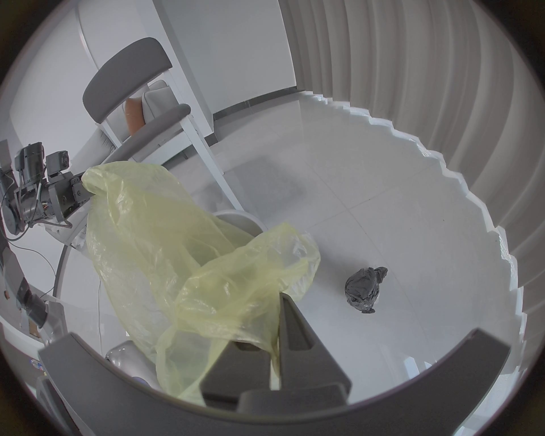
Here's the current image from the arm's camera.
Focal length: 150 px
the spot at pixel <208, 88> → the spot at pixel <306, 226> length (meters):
1.834
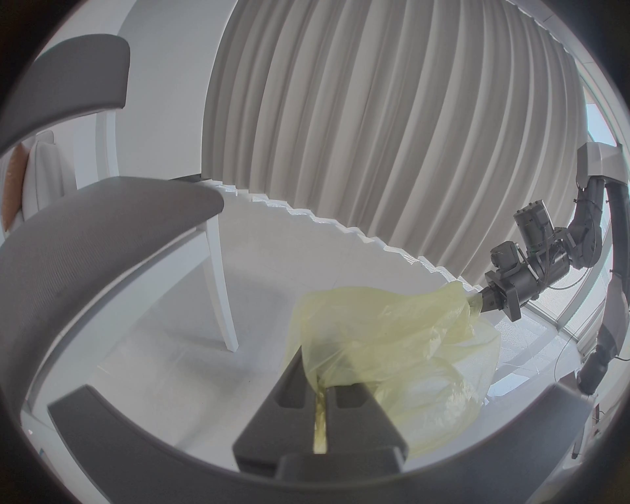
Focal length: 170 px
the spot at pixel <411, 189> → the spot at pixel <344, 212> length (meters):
0.511
